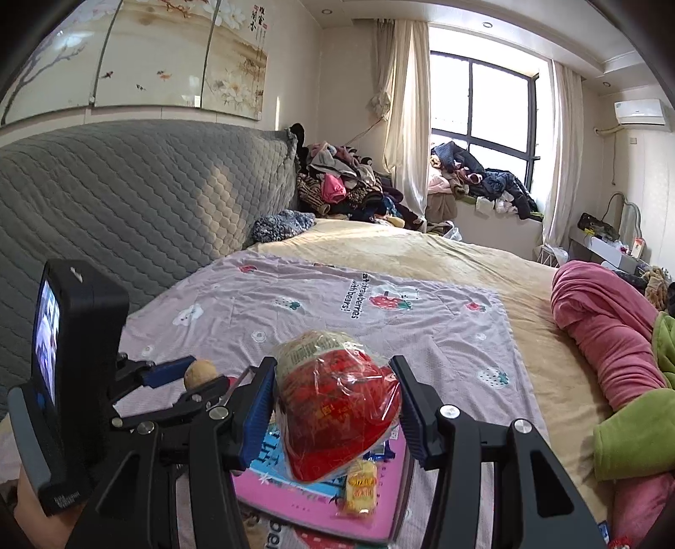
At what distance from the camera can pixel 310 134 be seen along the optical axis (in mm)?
2190

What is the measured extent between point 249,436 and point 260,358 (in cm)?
44.6

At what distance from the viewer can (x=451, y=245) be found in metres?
1.29

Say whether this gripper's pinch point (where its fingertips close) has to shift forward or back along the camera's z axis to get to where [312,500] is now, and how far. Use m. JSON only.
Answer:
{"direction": "forward", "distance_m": 0.134}

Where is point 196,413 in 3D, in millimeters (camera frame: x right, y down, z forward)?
(-90, 76, 139)

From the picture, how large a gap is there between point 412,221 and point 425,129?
957 mm

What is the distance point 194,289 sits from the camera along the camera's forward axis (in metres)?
0.69

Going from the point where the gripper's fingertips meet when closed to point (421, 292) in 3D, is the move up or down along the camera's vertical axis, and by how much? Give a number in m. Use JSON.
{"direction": "up", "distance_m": 0.044}

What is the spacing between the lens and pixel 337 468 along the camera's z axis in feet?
0.27

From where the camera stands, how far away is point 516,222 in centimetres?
217.2

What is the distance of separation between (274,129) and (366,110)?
3.525ft

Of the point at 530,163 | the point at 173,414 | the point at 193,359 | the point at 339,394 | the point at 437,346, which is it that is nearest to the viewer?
the point at 339,394

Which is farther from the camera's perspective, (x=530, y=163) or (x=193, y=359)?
(x=530, y=163)

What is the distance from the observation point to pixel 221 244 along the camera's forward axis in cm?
101.1

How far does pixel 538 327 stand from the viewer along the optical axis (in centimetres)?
62.8

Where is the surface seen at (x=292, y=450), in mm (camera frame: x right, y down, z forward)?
(-16, 59, 85)

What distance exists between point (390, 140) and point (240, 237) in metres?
1.82

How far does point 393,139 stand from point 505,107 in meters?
1.85

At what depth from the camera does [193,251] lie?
2.838 feet

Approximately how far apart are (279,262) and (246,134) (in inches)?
32.99

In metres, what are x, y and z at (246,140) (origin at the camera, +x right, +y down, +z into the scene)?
(-0.462, -0.808, 1.126)

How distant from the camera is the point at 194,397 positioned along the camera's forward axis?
151mm

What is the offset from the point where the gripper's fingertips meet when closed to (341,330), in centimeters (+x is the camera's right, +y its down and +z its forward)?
(1.4, 4.2, 45.3)

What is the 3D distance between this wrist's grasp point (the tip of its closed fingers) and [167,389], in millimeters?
436

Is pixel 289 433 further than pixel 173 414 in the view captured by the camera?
No

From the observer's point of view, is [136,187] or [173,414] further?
[136,187]

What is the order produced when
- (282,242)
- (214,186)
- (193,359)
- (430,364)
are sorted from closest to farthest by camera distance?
(193,359)
(430,364)
(214,186)
(282,242)
